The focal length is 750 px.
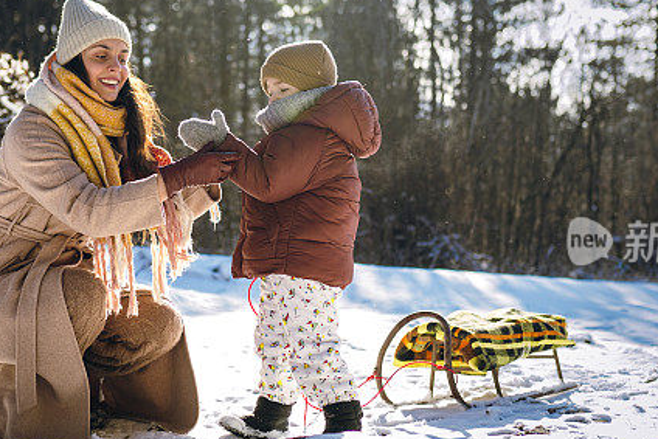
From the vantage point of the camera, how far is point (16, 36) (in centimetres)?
1424

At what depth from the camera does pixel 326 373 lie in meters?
3.18

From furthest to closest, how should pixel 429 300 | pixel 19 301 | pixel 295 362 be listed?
1. pixel 429 300
2. pixel 295 362
3. pixel 19 301

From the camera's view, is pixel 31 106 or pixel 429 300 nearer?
pixel 31 106

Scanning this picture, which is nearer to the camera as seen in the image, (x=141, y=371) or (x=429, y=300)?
(x=141, y=371)

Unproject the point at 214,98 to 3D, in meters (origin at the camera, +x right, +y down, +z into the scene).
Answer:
(-3.15, -3.32, 20.44)

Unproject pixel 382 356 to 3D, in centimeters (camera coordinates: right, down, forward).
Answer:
(28, 74, 401)

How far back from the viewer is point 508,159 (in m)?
14.2

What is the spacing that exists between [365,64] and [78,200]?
18555mm

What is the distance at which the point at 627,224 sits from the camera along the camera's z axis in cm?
1517

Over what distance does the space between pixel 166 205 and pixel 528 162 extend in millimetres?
12141

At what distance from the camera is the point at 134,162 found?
3.18 meters

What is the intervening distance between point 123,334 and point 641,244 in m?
13.8

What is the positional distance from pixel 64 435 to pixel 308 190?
55.7 inches

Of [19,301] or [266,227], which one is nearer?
[19,301]

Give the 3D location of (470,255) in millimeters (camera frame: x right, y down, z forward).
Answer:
(2462, 630, 13144)

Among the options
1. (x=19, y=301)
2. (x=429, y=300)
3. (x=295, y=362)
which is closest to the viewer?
(x=19, y=301)

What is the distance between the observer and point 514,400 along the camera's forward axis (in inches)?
156

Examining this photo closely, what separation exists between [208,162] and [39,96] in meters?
0.71

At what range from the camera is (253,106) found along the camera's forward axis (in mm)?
21926

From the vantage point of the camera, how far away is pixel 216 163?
9.73 ft

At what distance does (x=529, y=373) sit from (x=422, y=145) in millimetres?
8616

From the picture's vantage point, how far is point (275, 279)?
10.8 ft
